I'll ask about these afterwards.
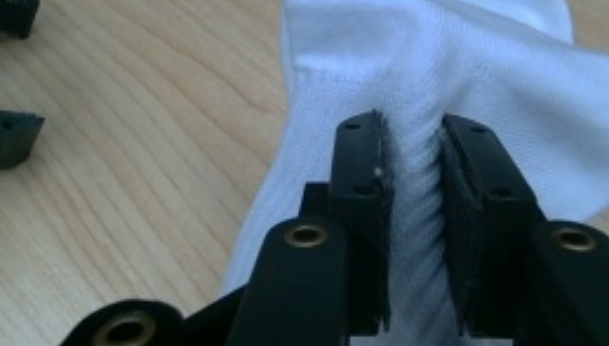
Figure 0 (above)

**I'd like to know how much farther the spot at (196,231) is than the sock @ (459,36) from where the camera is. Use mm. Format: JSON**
{"estimate_mm": 76}

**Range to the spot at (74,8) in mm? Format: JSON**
{"estimate_mm": 236}

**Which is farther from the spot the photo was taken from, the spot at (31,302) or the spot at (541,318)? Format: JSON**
{"estimate": "spot at (31,302)"}

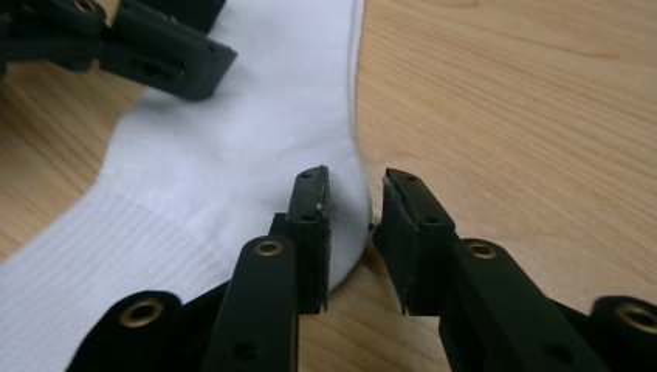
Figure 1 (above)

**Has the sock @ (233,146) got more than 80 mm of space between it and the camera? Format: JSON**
{"estimate": true}

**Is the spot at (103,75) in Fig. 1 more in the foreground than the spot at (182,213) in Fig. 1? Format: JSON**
{"estimate": false}

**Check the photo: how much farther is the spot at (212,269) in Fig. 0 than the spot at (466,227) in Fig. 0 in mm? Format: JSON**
{"estimate_mm": 94}

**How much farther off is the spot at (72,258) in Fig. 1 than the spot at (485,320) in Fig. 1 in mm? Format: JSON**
{"estimate_mm": 58}

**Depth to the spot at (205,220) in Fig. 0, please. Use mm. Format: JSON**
{"estimate_mm": 181}

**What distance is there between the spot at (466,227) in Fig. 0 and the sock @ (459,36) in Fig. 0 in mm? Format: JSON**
{"estimate_mm": 46}

